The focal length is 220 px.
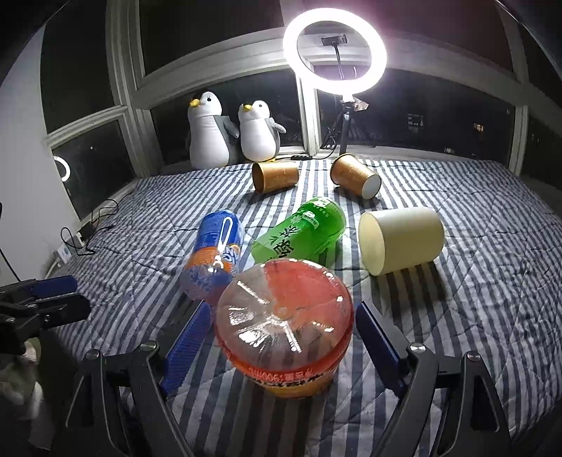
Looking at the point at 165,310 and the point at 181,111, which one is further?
the point at 181,111

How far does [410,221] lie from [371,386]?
17.7 cm

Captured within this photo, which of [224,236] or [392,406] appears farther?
[224,236]

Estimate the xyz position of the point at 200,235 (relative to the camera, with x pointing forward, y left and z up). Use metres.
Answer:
(0.261, 0.103, 0.011)

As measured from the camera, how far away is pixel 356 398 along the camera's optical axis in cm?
14.2

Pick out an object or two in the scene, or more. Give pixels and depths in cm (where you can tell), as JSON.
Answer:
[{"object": "cream cup", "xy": [400, 239], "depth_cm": 20.6}, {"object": "orange-red plastic cup", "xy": [285, 330], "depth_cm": 10.9}, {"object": "lit ring light", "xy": [334, 53]}, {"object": "blue-orange cup", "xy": [214, 253], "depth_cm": 22.5}, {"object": "green cup", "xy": [299, 236], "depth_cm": 24.0}]

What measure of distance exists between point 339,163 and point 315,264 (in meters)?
0.318

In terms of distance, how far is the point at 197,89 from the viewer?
0.613 m

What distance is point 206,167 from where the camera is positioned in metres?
0.669

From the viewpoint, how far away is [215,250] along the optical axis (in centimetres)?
23.0

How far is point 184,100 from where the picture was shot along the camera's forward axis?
0.664m

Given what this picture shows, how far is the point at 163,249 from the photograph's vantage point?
0.353m

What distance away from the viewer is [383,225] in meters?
0.210

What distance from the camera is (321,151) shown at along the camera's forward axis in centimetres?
68.4

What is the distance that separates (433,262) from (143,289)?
422mm

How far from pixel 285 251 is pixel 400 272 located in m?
0.148

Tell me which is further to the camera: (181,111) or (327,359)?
(181,111)

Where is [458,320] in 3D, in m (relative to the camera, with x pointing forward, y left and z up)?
(0.170, -0.196, -0.085)
